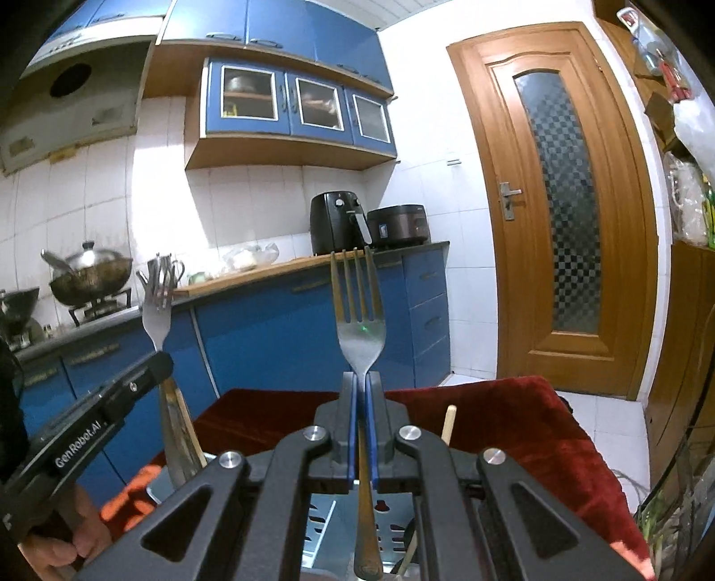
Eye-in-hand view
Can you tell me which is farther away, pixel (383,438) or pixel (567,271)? Pixel (567,271)
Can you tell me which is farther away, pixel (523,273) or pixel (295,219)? Pixel (295,219)
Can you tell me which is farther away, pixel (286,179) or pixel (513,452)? Pixel (286,179)
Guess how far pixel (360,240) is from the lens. 113.9 centimeters
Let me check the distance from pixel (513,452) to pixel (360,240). 102.3 centimeters
